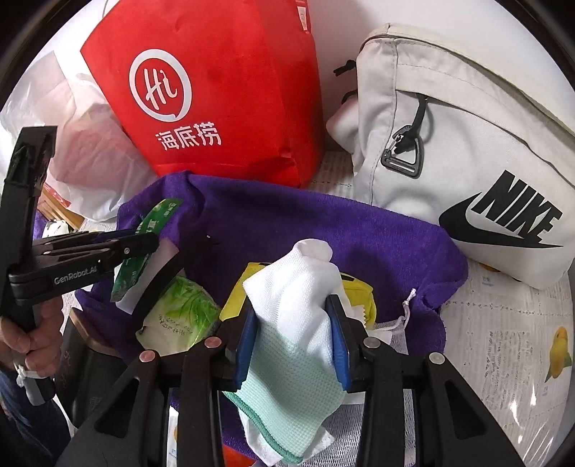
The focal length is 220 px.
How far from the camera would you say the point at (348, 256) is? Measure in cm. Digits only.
18.5
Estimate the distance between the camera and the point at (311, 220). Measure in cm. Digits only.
20.3
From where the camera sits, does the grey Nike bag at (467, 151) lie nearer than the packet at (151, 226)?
Yep
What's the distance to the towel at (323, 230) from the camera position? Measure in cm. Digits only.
20.0
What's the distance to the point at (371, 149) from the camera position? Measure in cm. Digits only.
16.3
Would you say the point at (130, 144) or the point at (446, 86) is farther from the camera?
point at (130, 144)
